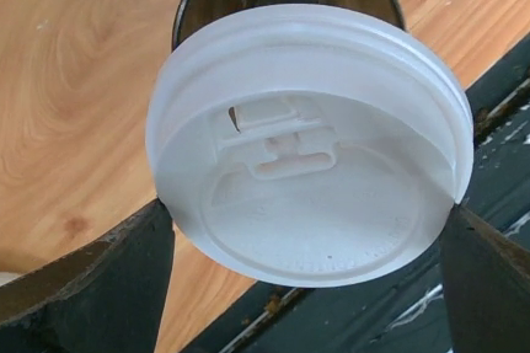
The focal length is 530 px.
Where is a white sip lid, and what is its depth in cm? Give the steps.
Location: (309, 130)
Opposite edges: (146, 145), (472, 145)
Size in pixels = 472 - 146 = 326 px
True size ≈ 7.9 cm
Distance = focal length × true size / size in pixels = 530 × 7.9 / 326 = 12.8 cm
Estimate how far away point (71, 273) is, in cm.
9.2
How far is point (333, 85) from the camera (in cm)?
11.1
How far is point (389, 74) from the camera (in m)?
0.12
